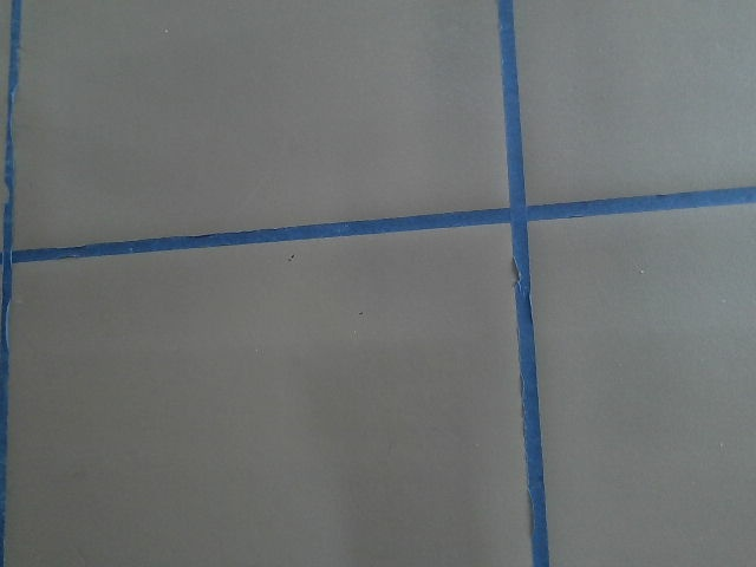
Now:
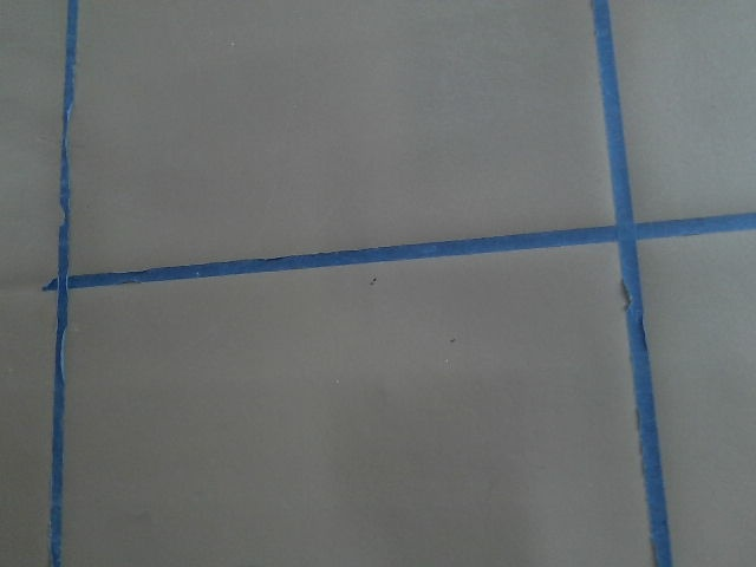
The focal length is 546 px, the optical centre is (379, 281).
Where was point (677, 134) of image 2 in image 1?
[568, 123]
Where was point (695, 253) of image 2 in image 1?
[579, 234]
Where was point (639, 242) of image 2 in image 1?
[530, 223]
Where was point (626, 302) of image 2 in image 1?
[516, 279]
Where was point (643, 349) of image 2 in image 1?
[529, 321]
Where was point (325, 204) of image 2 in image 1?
[248, 185]
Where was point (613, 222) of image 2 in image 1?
[508, 205]
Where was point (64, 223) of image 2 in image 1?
[9, 201]
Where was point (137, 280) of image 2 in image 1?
[76, 255]
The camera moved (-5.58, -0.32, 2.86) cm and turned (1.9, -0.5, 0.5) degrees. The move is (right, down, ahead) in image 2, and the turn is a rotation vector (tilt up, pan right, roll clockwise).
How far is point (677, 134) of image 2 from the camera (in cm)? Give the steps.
In image 1: (568, 123)
Lens distortion: small
With the camera's turn undone = (568, 123) rotated by (-1.9, 0.5, -0.5) degrees = (570, 140)
Parallax in x = 570 - 677 = -107 px
Pixels from centre = 570 - 379 = 191 px
Depth = (focal length * move right - pixels from centre * move ahead) / parallax = (546 * (-5.58) - 191 * 2.86) / (-107) = (-3046.68 - 546.26) / (-107) = -3592.94 / (-107) = 33.6 cm
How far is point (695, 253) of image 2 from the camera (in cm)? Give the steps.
In image 1: (579, 234)
Lens distortion: small
With the camera's turn undone = (579, 234) rotated by (-1.9, 0.5, -0.5) degrees = (584, 250)
Parallax in x = 584 - 695 = -111 px
Pixels from centre = 584 - 379 = 205 px
Depth = (focal length * move right - pixels from centre * move ahead) / parallax = (546 * (-5.58) - 205 * 2.86) / (-111) = (-3046.68 - 586.3) / (-111) = -3632.98 / (-111) = 32.7 cm
